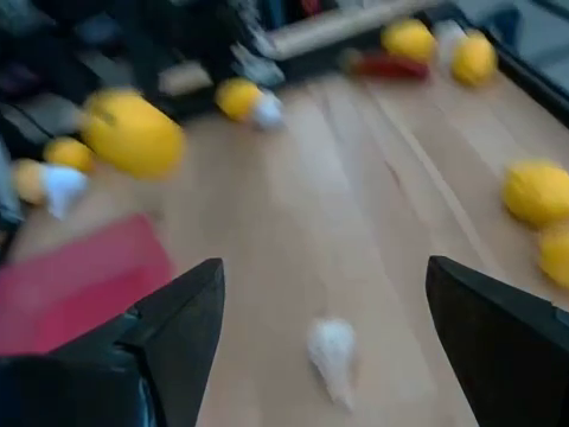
the yellow oval lemon near (134, 136) left or right of hand - Left
range to the yellow oval lemon near (134, 136) - 9.1 inches
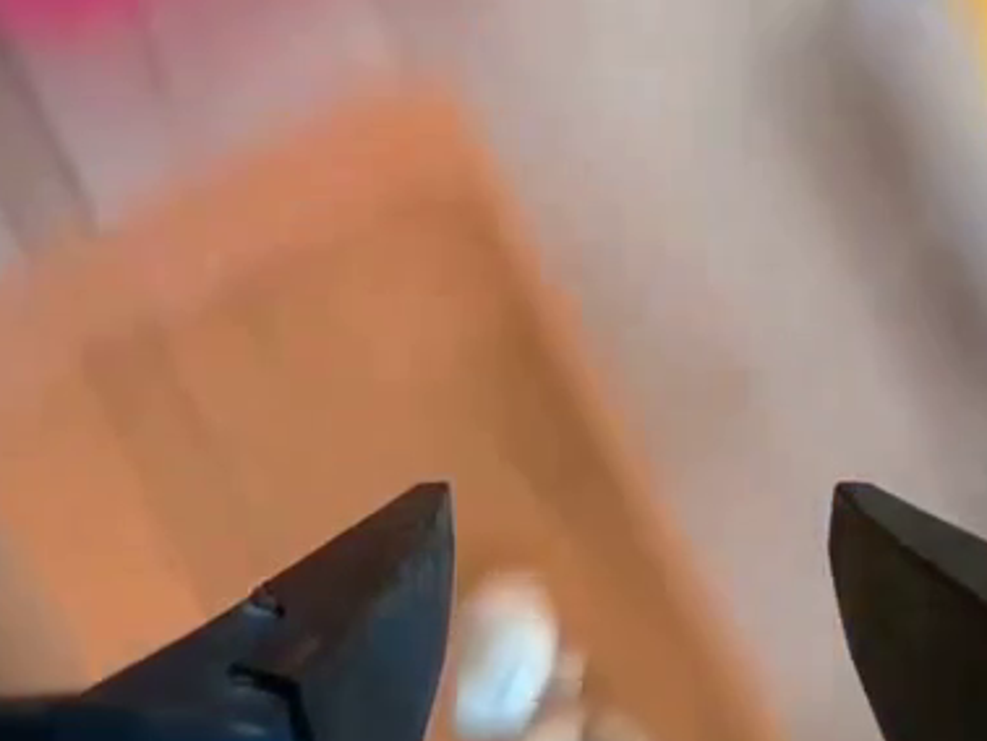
the whitish garlic bulb near (510, 624) left or right of hand - Left
range to the translucent orange tray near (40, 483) - 9.5 inches
